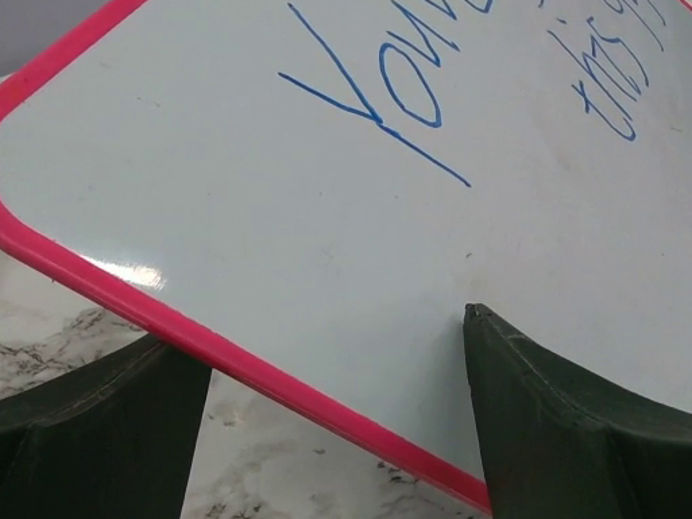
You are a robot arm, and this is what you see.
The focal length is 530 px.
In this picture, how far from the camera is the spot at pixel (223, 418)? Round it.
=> ~12 inches
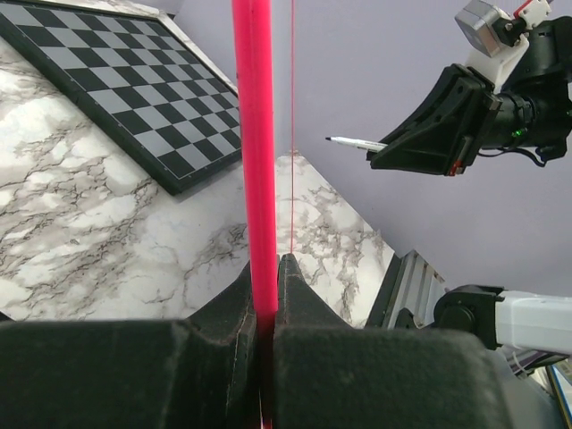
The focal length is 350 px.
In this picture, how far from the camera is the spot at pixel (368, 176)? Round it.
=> ~28 inches
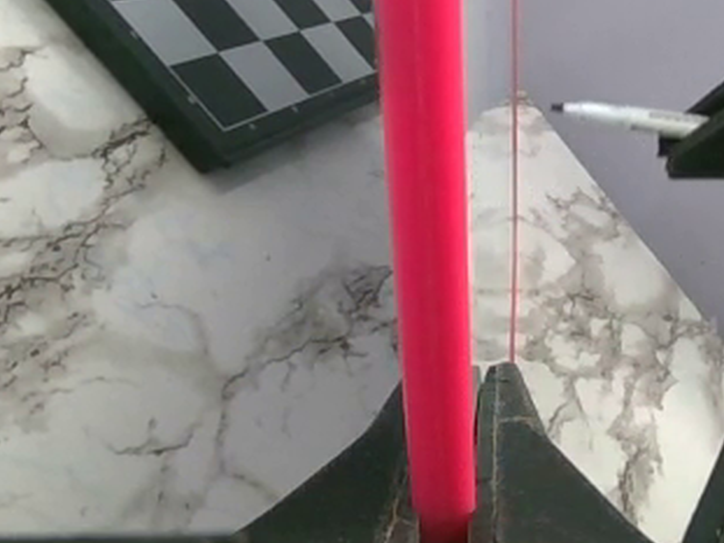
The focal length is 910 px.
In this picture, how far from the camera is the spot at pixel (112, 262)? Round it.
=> ~14 inches
